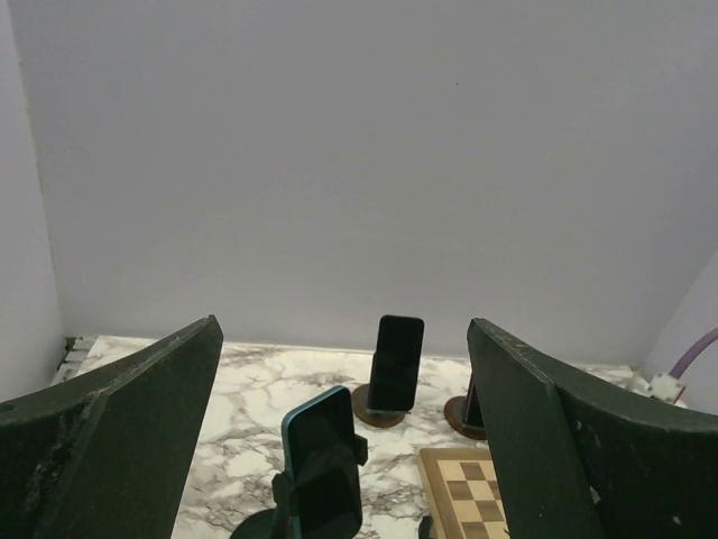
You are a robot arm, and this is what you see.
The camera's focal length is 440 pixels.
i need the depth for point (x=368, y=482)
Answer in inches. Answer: roughly 23.5 in
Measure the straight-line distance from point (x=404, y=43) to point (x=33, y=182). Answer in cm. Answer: roughly 54.8 cm
